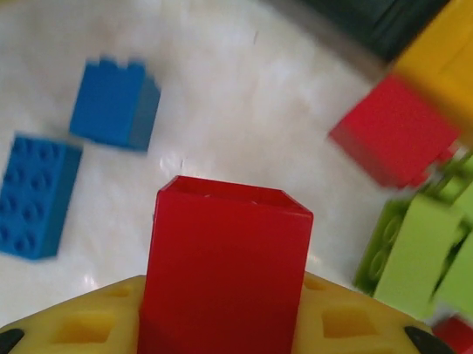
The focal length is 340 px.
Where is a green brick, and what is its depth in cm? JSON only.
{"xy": [416, 234], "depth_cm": 13.9}
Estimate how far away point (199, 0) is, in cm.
20.4
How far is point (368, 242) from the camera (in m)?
0.17
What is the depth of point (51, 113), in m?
0.21
